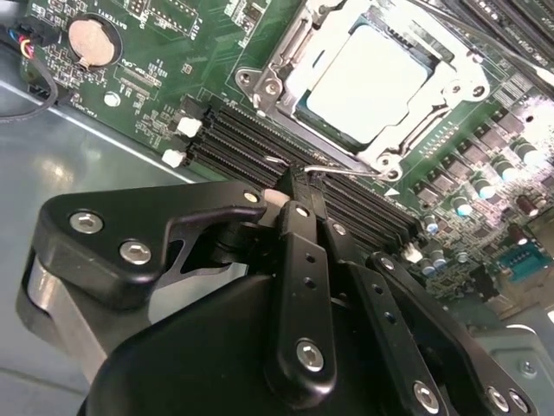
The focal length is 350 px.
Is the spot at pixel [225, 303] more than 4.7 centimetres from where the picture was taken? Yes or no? Yes
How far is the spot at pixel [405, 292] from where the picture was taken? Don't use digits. Eleven centimetres
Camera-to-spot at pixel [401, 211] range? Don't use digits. Twenty centimetres
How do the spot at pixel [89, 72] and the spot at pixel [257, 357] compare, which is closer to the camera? The spot at pixel [257, 357]
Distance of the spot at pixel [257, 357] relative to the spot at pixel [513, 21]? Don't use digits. Sixteen centimetres
